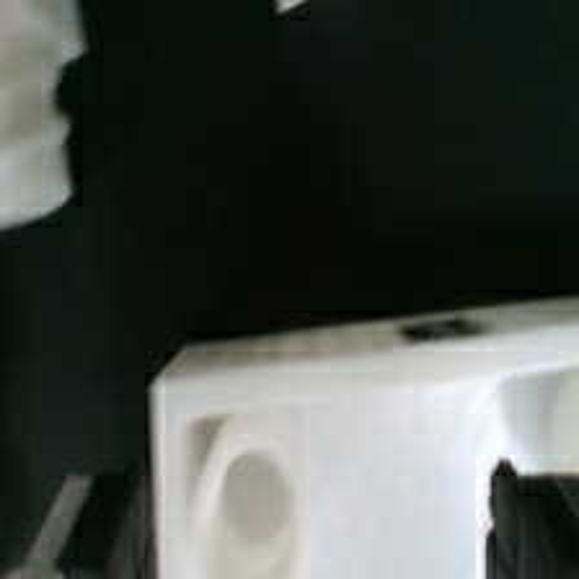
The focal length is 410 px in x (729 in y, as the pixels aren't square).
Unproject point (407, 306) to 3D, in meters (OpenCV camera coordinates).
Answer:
(0.039, 0.004, 0.141)

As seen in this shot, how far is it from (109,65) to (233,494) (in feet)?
0.30

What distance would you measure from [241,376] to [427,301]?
0.07 meters

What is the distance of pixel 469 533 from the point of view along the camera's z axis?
0.14 meters

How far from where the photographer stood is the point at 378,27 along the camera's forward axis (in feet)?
0.45

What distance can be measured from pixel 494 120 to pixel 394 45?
0.04 m

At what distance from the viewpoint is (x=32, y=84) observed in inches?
4.85

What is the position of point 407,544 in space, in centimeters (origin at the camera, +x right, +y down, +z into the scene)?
(4.0, 5.1, 14.4)

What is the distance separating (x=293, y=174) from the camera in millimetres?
138

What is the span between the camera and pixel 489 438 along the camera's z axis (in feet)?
0.47

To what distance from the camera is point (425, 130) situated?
138 mm

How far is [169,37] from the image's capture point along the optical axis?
0.444ft

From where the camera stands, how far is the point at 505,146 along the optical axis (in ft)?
0.46

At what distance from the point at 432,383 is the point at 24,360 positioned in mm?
140

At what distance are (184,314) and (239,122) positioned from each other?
41mm

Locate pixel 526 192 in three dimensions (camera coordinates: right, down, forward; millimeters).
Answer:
(79, -18, 140)

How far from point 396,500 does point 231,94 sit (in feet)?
0.32

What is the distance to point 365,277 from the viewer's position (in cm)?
14.0
